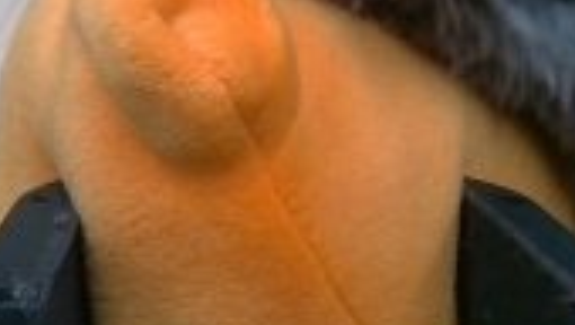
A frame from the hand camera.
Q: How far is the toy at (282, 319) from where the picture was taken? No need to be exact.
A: 8 cm
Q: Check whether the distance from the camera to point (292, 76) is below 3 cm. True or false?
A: false
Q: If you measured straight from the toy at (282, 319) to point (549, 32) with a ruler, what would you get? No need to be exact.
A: 5 cm
